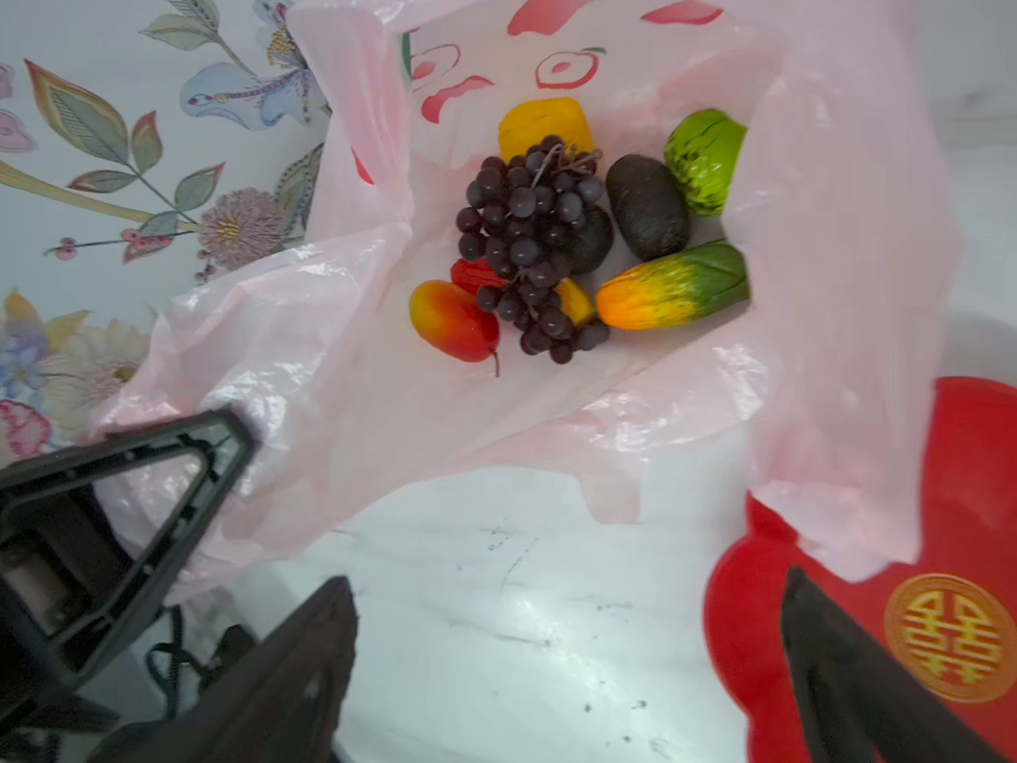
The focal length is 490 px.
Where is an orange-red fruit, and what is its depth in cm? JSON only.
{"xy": [452, 324], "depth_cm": 35.8}
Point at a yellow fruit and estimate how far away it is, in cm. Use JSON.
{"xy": [535, 120], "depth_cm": 37.1}
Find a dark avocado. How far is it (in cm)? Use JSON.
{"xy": [647, 205], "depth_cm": 34.1}
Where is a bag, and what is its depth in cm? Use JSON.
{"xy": [272, 348], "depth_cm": 16.3}
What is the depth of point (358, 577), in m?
0.427
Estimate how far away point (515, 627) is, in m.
0.366
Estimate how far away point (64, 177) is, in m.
0.407
